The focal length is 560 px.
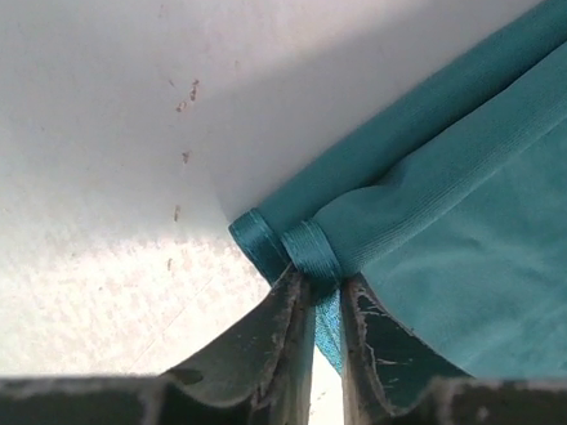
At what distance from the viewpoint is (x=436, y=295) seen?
19.0 centimetres

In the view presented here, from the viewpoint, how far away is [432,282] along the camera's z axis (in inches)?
7.33

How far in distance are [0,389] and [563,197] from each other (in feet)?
0.646

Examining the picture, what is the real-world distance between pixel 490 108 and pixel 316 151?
5.1 cm

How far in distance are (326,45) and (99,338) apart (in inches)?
3.79

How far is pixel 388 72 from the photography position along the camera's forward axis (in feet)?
0.467

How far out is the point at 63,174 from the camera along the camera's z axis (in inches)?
4.96

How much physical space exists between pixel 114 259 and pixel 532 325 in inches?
6.69

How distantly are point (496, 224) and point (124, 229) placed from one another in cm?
12.0

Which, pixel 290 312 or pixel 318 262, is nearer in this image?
pixel 290 312

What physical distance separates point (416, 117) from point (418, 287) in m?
0.063

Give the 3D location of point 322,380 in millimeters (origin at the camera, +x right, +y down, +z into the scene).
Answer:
(14, 59, 195)

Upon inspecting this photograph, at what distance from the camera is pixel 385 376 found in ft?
0.243

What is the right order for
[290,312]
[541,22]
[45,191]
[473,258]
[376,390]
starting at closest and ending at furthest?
[376,390] → [290,312] → [45,191] → [541,22] → [473,258]

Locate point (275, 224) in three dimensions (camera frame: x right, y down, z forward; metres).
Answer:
(-0.002, 0.003, 0.147)

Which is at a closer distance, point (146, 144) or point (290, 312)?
point (290, 312)

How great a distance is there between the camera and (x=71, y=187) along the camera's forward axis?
128 millimetres

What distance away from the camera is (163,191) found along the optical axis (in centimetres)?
13.6

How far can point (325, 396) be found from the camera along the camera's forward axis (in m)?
0.201

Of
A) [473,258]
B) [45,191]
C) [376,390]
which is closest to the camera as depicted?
[376,390]

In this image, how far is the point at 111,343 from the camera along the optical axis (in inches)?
6.06

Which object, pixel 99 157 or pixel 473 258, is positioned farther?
pixel 473 258

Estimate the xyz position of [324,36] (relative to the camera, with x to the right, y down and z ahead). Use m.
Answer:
(0.010, -0.042, 0.131)
